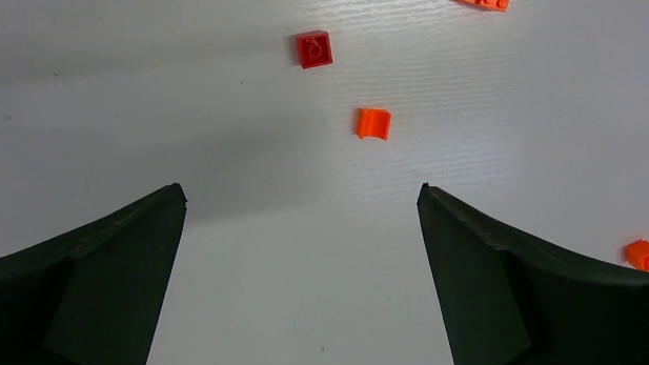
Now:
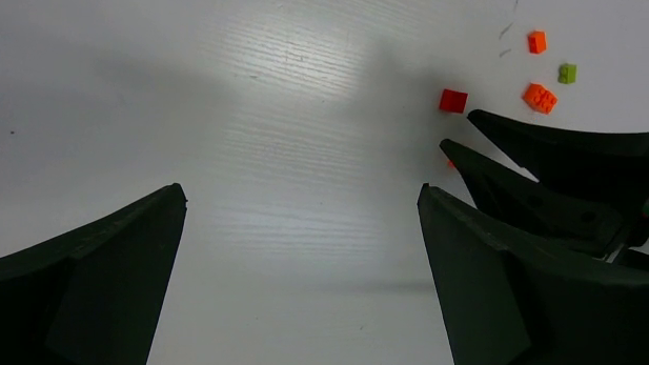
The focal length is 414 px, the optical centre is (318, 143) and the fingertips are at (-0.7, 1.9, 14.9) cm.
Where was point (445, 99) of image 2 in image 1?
[301, 52]
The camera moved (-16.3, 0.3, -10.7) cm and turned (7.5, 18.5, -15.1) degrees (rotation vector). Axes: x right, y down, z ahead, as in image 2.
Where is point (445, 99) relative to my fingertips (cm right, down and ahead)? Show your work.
Same point in image 1: (301, 52)
Lens distortion: small
Corrected for the turn = (301, 52) rotated by (-7.5, -18.5, 15.1) degrees = (183, 84)
Parallax in x = 183 - 445 = -262 px
Pixels from centre = 183 - 318 = -135 px
Depth = (focal length * move right - pixels from centre * move ahead) / parallax = (414 * (-16.3) - (-135) * (-10.7)) / (-262) = (-6748.2 - 1444.5) / (-262) = -8192.7 / (-262) = 31.3 cm
Right of the camera = (x - centre x) * depth / focal length = (445 - 318) * 31.3 / 414 = 9.6 cm
Down from the camera = (y - centre y) * depth / focal length = (99 - 143) * 31.3 / 414 = -3.3 cm
Offset = (right, down, depth) - fingertips = (9.6, -3.3, 31.3) - (-0.7, 1.9, 14.9) = (10.3, -5.2, 16.4) cm
Between the fingers? no
